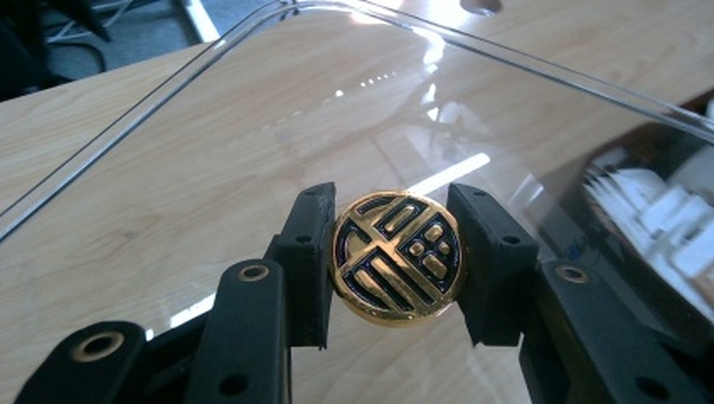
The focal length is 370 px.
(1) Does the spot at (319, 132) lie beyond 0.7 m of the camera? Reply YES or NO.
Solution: NO
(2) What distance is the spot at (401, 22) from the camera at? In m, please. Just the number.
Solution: 0.396
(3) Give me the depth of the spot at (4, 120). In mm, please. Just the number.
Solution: 318
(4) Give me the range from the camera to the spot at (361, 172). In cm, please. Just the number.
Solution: 27.7
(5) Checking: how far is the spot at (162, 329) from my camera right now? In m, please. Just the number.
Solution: 0.212
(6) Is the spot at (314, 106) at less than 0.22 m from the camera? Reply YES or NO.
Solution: NO
